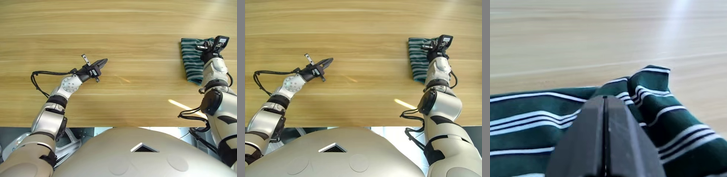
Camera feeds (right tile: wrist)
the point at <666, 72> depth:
0.13 m
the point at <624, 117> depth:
0.06 m
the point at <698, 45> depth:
0.22 m
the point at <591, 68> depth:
0.17 m
